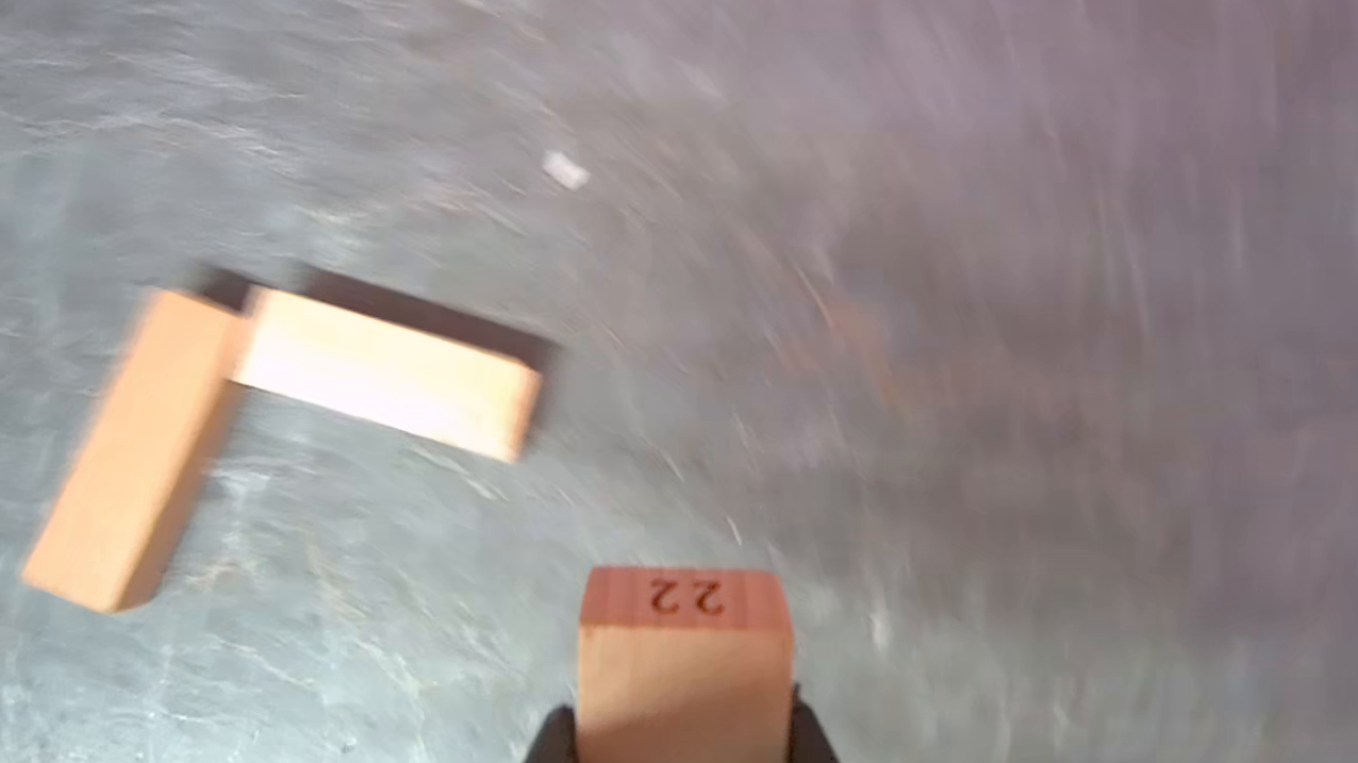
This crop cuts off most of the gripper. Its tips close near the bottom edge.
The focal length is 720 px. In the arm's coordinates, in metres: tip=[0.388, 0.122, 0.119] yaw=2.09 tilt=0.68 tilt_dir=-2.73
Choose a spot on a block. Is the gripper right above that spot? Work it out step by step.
Block: at (164, 412)
Going straight down, the gripper lands at: (638, 627)
Gap right in the image ~ -0.126 m
Gap up in the image ~ 0.052 m
Image right, in the arm's axes = (cos(yaw), sin(yaw)) = (cos(2.09), sin(2.09)) = (-0.496, 0.868)
Image up, in the arm's axes = (-sin(yaw), cos(yaw)) = (-0.868, -0.496)
Move = gap right * image right + gap up * image up = -0.126 * (-0.496, 0.868) + 0.052 * (-0.868, -0.496) = (0.017, -0.135) m
New position = tip + move = (0.388, 0.122) + (0.017, -0.135) = (0.405, -0.013) m
Distance to move = sqrt(0.017**2 + (-0.135)**2) = 0.136 m
Lined up (within 0.02 m)? 0.136 >= 0.02, so no
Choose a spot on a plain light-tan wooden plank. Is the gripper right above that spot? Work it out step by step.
Plain light-tan wooden plank: at (384, 372)
Going straight down, the gripper lands at: (638, 627)
Gap right in the image ~ -0.071 m
Gap up in the image ~ 0.064 m
Image right, in the arm's axes = (cos(yaw), sin(yaw)) = (cos(2.09), sin(2.09)) = (-0.496, 0.868)
Image up, in the arm's axes = (-sin(yaw), cos(yaw)) = (-0.868, -0.496)
Move = gap right * image right + gap up * image up = -0.071 * (-0.496, 0.868) + 0.064 * (-0.868, -0.496) = (-0.020, -0.093) m
New position = tip + move = (0.388, 0.122) + (-0.020, -0.093) = (0.368, 0.029) m
Distance to move = sqrt((-0.020)**2 + (-0.093)**2) = 0.095 m
Lined up (within 0.02 m)? 0.095 >= 0.02, so no
